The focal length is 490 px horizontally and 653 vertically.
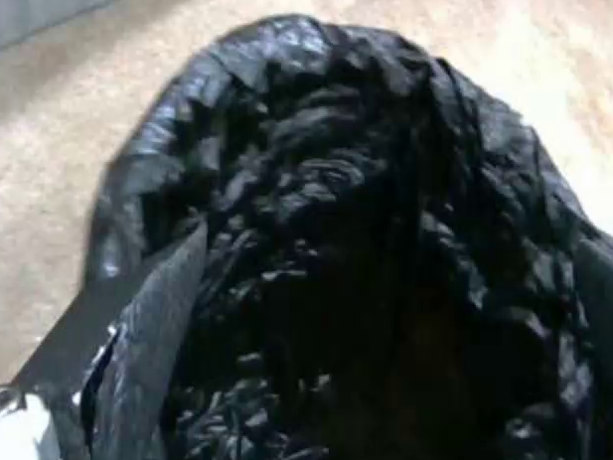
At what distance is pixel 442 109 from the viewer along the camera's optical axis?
23.7 cm

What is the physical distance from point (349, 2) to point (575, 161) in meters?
0.448

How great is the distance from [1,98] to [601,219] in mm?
836

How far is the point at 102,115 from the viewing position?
511mm

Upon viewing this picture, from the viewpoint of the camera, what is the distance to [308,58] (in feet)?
0.726

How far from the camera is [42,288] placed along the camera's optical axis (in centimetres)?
41.6

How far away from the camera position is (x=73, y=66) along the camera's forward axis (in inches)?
20.55

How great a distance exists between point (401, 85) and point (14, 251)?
13.66 inches

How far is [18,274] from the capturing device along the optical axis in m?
0.415

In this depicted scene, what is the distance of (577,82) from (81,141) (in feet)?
2.990

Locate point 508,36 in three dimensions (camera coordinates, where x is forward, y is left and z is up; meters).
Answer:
(0.920, -0.393, 0.283)

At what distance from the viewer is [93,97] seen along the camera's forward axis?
1.692 feet

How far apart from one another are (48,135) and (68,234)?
84 millimetres

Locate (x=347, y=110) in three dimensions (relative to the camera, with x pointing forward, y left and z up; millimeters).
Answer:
(240, -21, 44)

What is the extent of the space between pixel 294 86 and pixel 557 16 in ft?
3.455

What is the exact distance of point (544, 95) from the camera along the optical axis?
878 mm

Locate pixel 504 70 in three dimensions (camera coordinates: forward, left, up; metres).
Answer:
(0.859, -0.360, 0.218)

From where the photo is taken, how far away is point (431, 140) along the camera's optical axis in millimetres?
247
